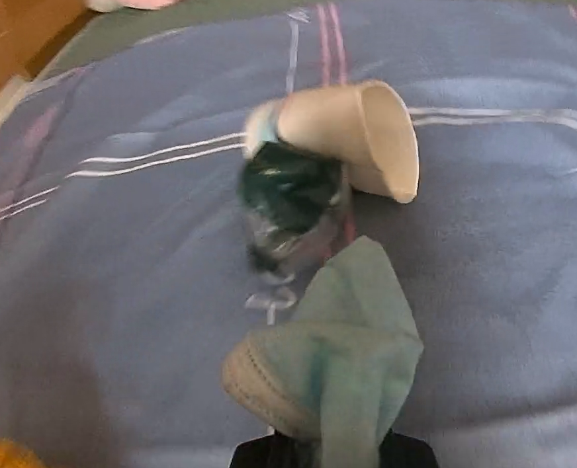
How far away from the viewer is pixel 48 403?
196 millimetres

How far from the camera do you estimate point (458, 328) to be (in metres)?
0.176

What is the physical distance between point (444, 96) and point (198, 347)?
24.5 cm

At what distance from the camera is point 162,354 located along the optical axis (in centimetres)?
20.1

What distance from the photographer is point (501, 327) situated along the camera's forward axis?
171 millimetres

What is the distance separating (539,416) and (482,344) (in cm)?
4.4

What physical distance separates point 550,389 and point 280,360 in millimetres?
133

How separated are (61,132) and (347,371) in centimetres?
41.6

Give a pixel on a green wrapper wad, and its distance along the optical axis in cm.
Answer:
(289, 201), 18.4 cm

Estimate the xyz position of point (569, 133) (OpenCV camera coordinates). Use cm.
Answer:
(19.9, -8.4, 24.1)

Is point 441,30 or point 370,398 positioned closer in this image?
point 370,398

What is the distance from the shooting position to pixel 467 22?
0.365m

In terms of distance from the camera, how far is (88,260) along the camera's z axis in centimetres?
25.5

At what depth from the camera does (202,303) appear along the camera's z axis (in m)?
0.215

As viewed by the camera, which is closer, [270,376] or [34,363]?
[270,376]

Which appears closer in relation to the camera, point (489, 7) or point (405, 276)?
point (405, 276)

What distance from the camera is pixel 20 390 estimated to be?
206 mm

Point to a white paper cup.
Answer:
[360, 140]

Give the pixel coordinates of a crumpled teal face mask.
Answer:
(341, 365)

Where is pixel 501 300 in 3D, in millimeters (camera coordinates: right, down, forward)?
(104, 30, 179)
